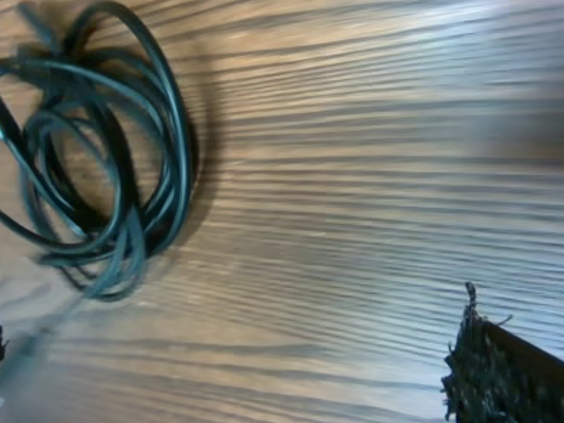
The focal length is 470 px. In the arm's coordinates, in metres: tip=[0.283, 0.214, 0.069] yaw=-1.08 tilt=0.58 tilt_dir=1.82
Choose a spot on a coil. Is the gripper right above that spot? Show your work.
Coil: pixel (83, 149)
Where the gripper would land: (356, 215)
Offset right in the picture: about -0.137 m
Offset up in the picture: about 0.003 m
Picture right, in the arm's axes = (cos(yaw), sin(yaw)) = (cos(-1.08), sin(-1.08)) = (0.471, -0.882)
Picture up, in the arm's axes = (-sin(yaw), cos(yaw)) = (0.882, 0.471)
Move = offset right * picture right + offset up * picture up = -0.137 * (0.471, -0.882) + 0.003 * (0.882, 0.471) = (-0.062, 0.122) m
Target = tip + move = (0.283, 0.214) + (-0.062, 0.122) = (0.221, 0.336) m
Length of the move = sqrt((-0.062)^2 + 0.122^2) = 0.137 m
Lined up (within 0.02 m)? 0.137 >= 0.02, so no
